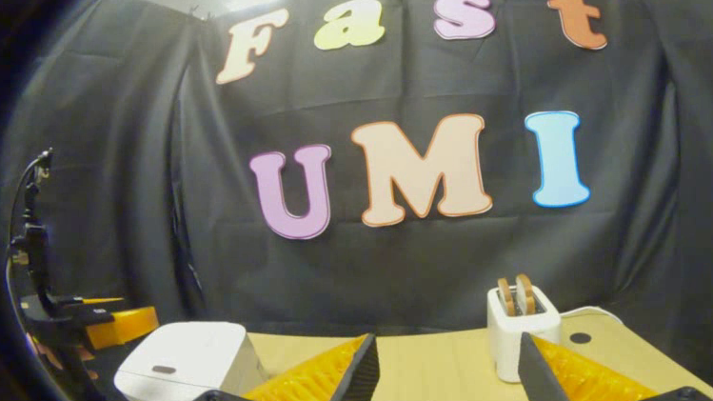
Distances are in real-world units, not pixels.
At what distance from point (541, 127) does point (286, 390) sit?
2.975 feet

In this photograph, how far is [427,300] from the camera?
0.843 m

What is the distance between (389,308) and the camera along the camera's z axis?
34.32 inches

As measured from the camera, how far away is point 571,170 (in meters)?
0.705

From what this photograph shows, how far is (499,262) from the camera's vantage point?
777 millimetres

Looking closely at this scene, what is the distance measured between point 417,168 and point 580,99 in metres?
0.567

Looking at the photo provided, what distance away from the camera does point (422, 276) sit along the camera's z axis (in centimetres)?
84.3

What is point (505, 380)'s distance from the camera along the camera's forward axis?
0.460 metres

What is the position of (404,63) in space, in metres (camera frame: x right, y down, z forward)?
(0.114, -0.470, 0.840)

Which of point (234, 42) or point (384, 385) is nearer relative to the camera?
point (384, 385)

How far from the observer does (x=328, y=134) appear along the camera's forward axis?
88.9 cm

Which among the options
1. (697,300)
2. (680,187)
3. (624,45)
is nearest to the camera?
(697,300)

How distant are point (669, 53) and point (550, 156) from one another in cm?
72.2

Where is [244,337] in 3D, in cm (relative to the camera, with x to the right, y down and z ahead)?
(-23.1, 27.5, 49.9)

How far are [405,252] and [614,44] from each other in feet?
3.600

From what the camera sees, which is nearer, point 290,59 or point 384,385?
point 384,385

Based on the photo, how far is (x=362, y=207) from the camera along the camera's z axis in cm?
87.4
